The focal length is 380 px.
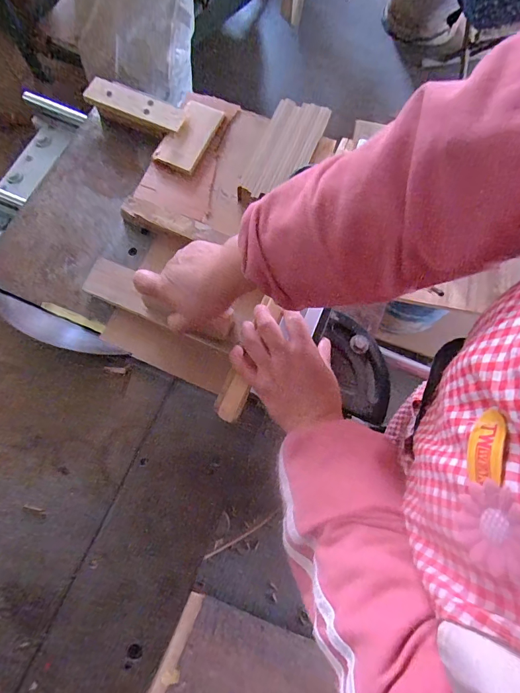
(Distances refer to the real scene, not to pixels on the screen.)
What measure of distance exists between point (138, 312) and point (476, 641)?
41.3 cm

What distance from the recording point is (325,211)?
28.0 cm

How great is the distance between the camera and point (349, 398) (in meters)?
0.44

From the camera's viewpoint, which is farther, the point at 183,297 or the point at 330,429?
the point at 183,297

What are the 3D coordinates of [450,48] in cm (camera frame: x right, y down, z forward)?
(84.9, -132.6, 168.5)

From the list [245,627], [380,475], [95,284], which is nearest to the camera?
[380,475]

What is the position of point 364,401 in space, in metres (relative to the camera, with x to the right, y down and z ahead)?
(0.122, 0.064, 0.442)

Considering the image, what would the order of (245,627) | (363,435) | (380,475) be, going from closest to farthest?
(380,475) < (363,435) < (245,627)

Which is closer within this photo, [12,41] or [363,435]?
[363,435]

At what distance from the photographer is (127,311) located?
45.9 cm

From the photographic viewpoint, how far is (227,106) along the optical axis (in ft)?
1.77

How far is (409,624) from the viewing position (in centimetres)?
21.3

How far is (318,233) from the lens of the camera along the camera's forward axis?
0.935 feet

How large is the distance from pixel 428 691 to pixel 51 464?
1.278ft

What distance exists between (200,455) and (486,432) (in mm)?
313

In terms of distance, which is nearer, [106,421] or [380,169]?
[380,169]

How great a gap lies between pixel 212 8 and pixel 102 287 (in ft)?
5.46

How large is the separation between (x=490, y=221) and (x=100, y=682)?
1.678 ft

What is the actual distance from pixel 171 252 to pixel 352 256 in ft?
0.89

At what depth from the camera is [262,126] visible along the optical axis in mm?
538

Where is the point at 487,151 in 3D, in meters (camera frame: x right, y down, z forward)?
(0.120, -0.103, 0.200)

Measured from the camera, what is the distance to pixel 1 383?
438 mm

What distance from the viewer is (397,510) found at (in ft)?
0.90
